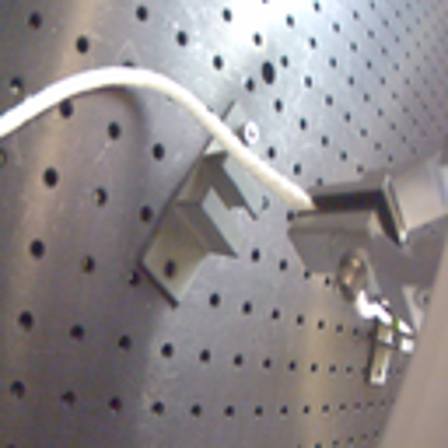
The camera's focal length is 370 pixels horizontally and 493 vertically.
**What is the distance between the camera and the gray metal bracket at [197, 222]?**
0.181 m

